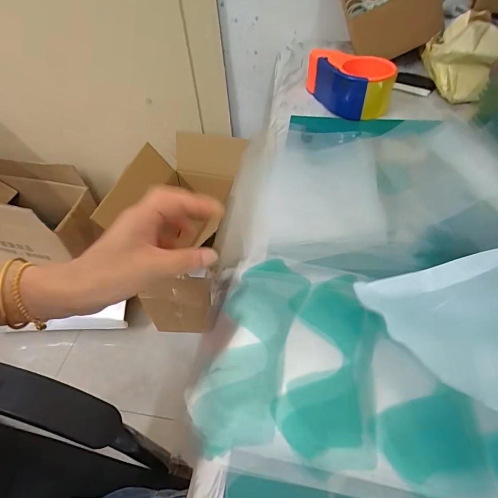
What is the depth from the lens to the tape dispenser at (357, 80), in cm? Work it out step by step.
Opposite edges: (306, 79), (396, 79)
True span across the view ≈ 13.9 cm
Apparent span = 396 − 306 = 90 px
Focal length ≈ 350 px
Distance = focal length × true span ÷ apparent span = 350 × 13.9 ÷ 90 = 54.1 cm
